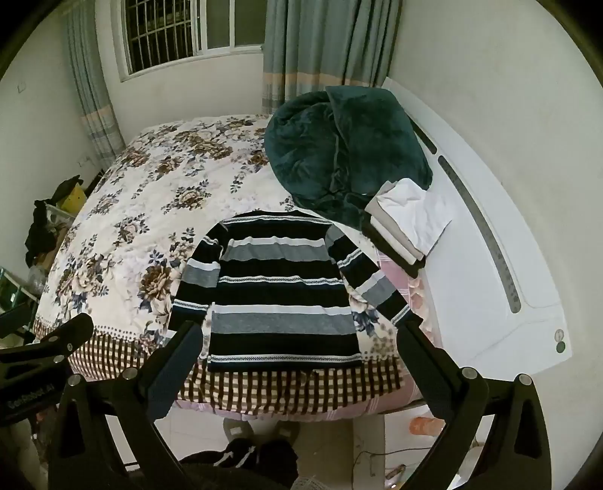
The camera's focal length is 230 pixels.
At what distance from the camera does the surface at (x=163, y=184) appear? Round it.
103 centimeters

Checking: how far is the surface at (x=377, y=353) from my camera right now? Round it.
67 centimeters

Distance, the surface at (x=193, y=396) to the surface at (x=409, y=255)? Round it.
90 centimeters

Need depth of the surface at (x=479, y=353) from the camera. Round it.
51 centimeters

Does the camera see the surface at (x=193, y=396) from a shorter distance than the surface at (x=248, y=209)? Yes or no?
yes

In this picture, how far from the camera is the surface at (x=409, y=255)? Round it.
84 centimeters

